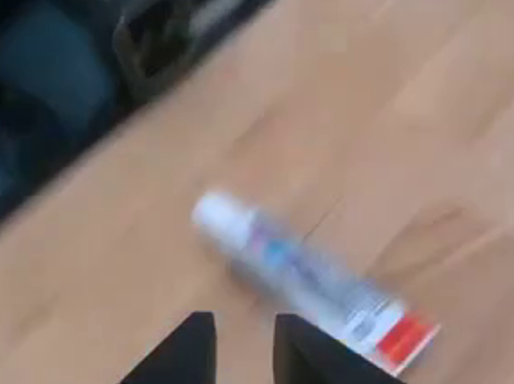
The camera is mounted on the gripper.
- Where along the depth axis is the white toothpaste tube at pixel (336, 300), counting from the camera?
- ~20.8 cm.
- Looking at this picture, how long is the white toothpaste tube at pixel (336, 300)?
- ~9.9 cm.
